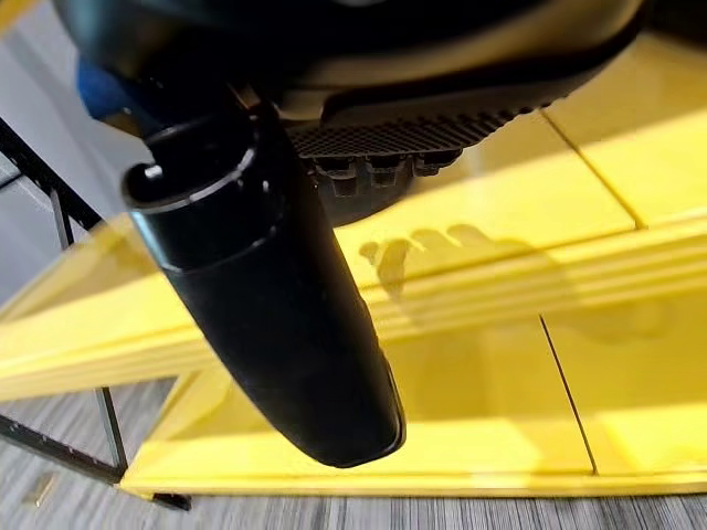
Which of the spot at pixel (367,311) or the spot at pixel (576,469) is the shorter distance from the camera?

The spot at pixel (367,311) is closer.

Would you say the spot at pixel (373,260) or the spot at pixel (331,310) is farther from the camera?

The spot at pixel (373,260) is more distant.

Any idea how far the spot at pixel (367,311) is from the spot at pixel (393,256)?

Roughly 14.7 centimetres.

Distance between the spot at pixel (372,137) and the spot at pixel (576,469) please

About 52.3 centimetres apart.

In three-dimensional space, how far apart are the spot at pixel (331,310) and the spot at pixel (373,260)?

I get 16.5 centimetres.

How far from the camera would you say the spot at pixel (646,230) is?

The camera is 16.0 centimetres from the spot at pixel (646,230).

